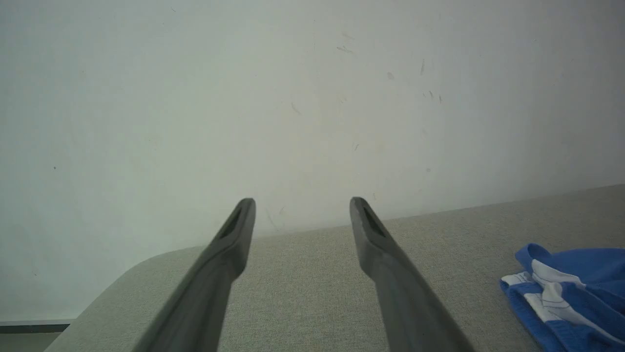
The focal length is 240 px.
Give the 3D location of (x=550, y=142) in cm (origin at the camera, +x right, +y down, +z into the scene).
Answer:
(51.3, -5.6, 49.3)

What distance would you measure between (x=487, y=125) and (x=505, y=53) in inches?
5.38

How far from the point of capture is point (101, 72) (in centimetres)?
43.9

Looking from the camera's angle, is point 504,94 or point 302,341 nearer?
point 302,341

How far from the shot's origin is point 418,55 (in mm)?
434

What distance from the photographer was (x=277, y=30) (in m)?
0.420

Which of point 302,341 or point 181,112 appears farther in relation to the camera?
point 181,112

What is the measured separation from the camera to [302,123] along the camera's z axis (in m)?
0.477

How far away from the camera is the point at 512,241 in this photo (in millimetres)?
305

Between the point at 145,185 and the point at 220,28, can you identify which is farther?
the point at 145,185

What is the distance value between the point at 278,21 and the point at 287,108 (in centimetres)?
15.0

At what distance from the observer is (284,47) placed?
0.429 metres

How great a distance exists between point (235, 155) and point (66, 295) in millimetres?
666

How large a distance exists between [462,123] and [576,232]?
260mm

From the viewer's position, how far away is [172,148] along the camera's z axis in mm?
491

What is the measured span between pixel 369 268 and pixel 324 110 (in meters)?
0.415

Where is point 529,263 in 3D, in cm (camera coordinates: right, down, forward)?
(20.5, 9.0, 21.6)

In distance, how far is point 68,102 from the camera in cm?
45.6

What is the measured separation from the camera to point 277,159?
50.1 centimetres

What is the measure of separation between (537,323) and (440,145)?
0.357 m

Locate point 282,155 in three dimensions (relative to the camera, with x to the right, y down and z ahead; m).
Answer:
(-0.060, -0.026, 0.499)
